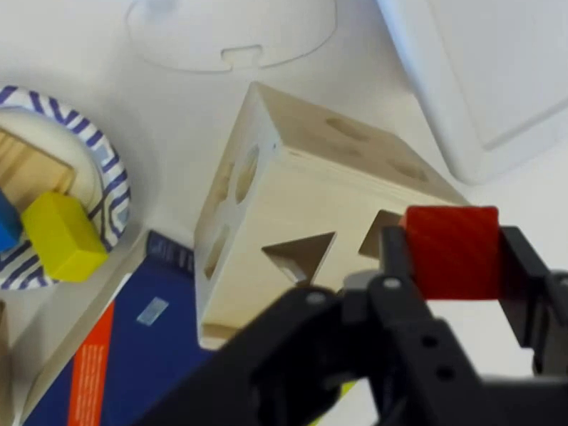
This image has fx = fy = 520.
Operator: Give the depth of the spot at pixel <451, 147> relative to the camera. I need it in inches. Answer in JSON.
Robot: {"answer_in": 12.8}
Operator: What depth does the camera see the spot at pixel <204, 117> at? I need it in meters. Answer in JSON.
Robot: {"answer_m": 0.414}
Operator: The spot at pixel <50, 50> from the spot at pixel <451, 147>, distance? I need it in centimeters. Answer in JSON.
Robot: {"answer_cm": 27.6}
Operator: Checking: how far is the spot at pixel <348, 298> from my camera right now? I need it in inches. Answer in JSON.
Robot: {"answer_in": 5.0}
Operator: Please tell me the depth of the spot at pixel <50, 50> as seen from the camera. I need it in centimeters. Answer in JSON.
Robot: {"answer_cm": 37.5}
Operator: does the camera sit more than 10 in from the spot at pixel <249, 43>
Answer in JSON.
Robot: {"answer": true}
